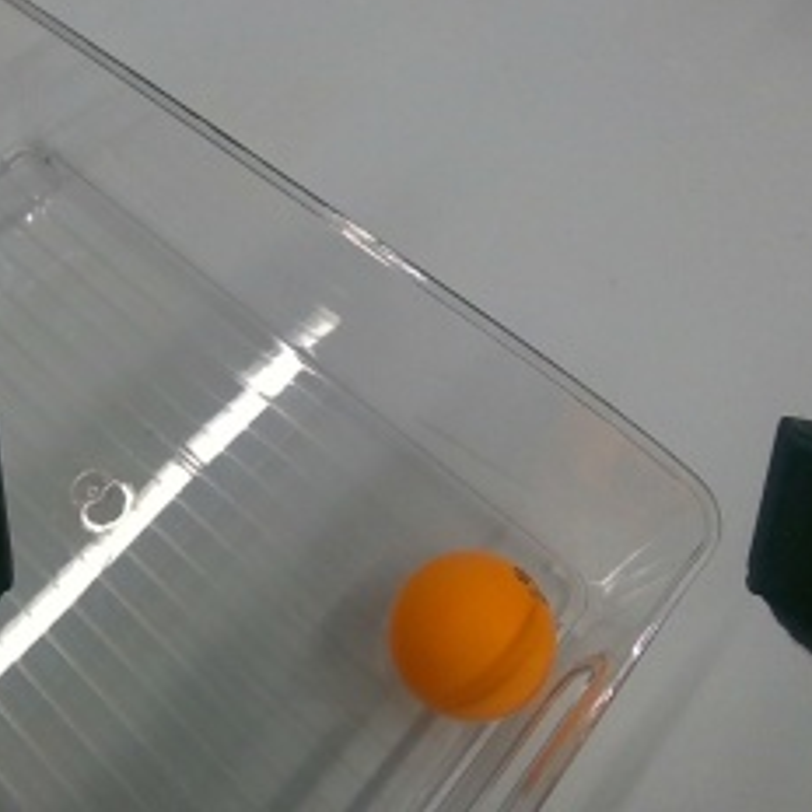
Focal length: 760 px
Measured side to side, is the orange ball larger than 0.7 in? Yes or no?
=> Yes
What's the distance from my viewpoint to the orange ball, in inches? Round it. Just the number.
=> 7
